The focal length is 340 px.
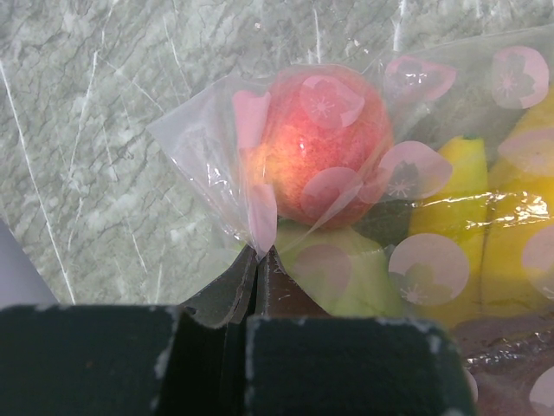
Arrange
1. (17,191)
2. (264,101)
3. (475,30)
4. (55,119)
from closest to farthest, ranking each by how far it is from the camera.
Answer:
(264,101) < (475,30) < (55,119) < (17,191)

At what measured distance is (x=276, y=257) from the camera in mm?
121

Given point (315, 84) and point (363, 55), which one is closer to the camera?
point (315, 84)

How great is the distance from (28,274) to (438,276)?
1.045ft

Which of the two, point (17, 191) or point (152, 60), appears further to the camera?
point (17, 191)

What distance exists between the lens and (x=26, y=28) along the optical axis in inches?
9.48

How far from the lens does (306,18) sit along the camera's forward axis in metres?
0.197

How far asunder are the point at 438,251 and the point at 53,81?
276 mm

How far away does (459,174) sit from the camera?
0.155 meters

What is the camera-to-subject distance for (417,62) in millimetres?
185

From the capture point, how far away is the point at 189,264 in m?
0.247

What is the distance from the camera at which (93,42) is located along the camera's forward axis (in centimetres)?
23.1

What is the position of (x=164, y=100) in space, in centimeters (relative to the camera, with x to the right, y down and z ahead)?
(-7.5, -7.4, 22.7)

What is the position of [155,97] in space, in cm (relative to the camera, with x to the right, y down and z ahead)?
(-8.1, -7.6, 22.8)

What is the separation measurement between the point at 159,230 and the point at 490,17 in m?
0.240

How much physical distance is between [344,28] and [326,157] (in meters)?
0.094

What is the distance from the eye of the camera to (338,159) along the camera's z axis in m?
0.150

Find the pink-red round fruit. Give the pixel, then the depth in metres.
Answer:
[319, 143], 0.147 metres
